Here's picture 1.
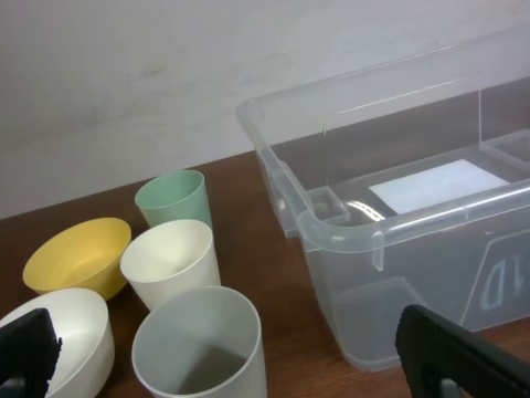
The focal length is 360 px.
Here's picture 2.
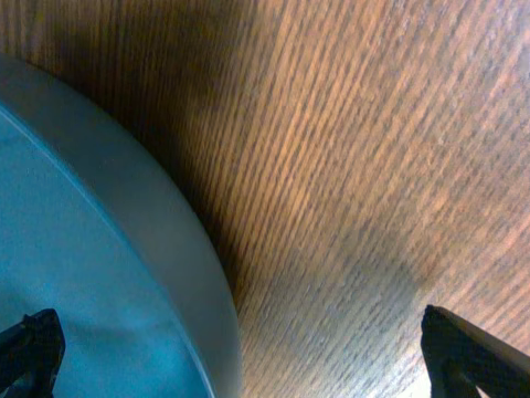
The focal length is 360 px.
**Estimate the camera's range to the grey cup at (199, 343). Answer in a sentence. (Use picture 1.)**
The grey cup at (199, 343) sits about 24.6cm away.

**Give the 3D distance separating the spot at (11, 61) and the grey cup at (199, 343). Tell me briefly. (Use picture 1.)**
roughly 50.7cm

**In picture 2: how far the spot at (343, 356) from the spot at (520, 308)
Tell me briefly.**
5.6cm

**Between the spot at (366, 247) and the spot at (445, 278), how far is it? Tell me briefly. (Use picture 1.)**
7.4cm or so.

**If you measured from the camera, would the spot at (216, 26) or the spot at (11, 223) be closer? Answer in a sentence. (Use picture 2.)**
I'd say the spot at (216, 26).

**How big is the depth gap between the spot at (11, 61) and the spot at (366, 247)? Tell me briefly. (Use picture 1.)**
Approximately 31.4cm.

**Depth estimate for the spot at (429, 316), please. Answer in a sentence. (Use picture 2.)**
It's roughly 9.3cm from the lens.

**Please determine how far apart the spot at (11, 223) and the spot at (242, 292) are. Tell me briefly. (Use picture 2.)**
Roughly 11.2cm.

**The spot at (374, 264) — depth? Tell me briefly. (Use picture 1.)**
Close to 19.0cm.

